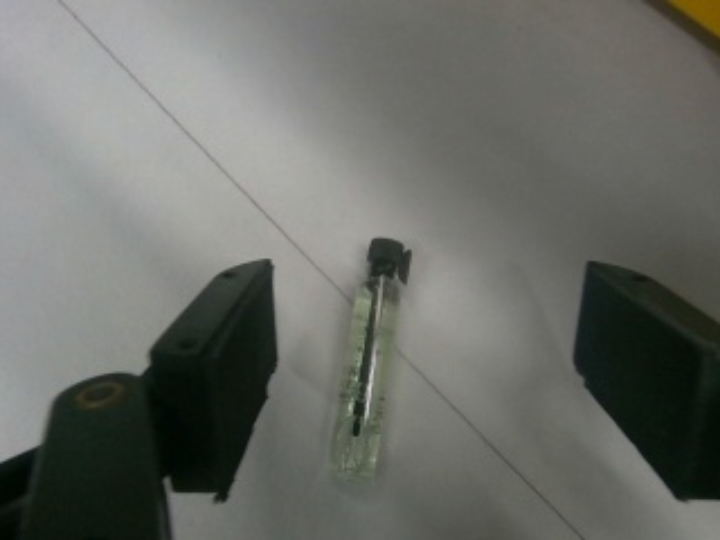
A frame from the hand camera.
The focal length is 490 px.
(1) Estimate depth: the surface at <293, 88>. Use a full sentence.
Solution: The surface at <293, 88> lies at roughly 5.2 inches from the camera.
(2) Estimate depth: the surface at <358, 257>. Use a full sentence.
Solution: The surface at <358, 257> lies at roughly 4.7 inches from the camera.
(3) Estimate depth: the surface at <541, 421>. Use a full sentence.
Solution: The surface at <541, 421> lies at roughly 4.2 inches from the camera.
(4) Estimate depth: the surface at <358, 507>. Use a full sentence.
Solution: The surface at <358, 507> lies at roughly 4.2 inches from the camera.
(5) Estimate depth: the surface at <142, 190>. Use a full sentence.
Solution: The surface at <142, 190> lies at roughly 5.1 inches from the camera.
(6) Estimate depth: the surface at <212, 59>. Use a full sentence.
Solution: The surface at <212, 59> lies at roughly 5.4 inches from the camera.
